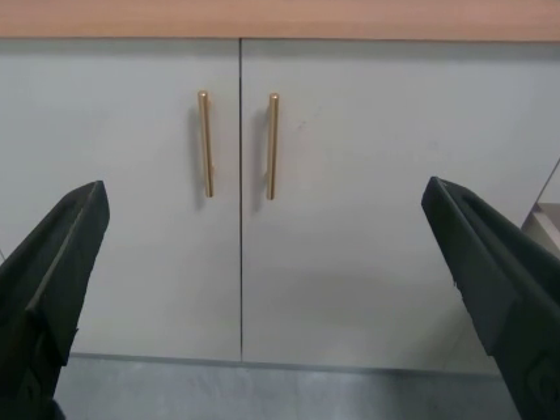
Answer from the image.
> What's the camera depth reading for point (x=242, y=202)? Report lengths in centimetres.
Along the camera's viewing axis, point (x=242, y=202) is 61.7 centimetres out.
> Next: point (x=261, y=105) or point (x=329, y=251), which is closer to the camera?
Of the two, point (x=261, y=105) and point (x=329, y=251), the one nearest the camera is point (x=261, y=105).
> Estimate how far from the lens point (x=292, y=144) is. Report lengths in centimetres.
The photo places point (x=292, y=144) at a depth of 55.7 centimetres.
> distance from camera to point (x=378, y=158)? Report lengths in centimetres.
From where the picture was taken, point (x=378, y=158) is about 57.5 centimetres away.
> please estimate depth for point (x=229, y=206)
Report lengths in centimetres.
Measured from the camera, point (x=229, y=206) is 61.9 centimetres away.
> Would you say point (x=415, y=310) sits under 40 centimetres away from the camera?
No.
